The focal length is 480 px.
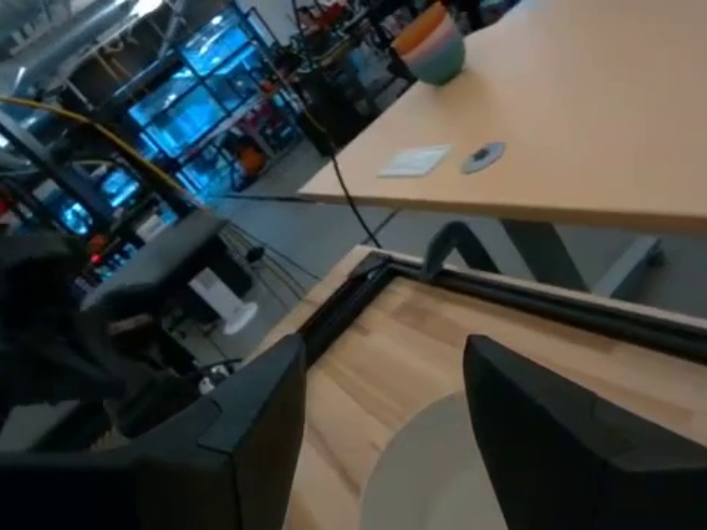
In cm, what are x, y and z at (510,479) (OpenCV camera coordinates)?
(2.8, 3.8, 8.4)

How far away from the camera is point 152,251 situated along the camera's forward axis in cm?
131.2

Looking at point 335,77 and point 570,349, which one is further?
point 335,77

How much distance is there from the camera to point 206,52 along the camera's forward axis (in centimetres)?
462.2

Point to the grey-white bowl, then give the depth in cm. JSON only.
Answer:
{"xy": [435, 464], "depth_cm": 39.6}

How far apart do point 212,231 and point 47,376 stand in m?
0.822

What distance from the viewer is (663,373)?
36.9cm

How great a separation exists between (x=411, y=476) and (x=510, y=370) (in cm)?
33.9

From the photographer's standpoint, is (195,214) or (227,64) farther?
(227,64)

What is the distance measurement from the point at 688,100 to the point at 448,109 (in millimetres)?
559

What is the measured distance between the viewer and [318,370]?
0.659m

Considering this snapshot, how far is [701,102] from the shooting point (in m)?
0.534

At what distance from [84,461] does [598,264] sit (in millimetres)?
1775

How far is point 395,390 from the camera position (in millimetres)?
534

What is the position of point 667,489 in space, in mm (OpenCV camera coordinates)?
(33, 23, 50)

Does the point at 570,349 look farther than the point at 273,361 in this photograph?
Yes

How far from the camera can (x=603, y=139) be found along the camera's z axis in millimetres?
598

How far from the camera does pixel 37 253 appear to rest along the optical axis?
35.1 centimetres
